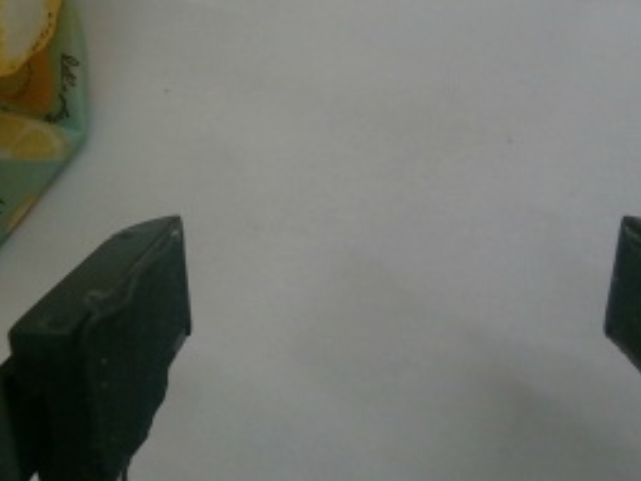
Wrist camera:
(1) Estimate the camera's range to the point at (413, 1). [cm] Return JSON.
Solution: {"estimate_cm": 18.0}
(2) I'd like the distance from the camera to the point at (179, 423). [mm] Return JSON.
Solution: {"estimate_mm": 125}
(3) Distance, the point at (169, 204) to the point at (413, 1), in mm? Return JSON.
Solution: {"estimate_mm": 104}
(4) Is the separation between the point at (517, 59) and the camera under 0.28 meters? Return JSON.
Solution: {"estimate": true}
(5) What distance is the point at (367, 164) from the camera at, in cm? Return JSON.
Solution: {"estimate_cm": 15.2}
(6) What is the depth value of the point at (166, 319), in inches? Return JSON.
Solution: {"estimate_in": 3.6}
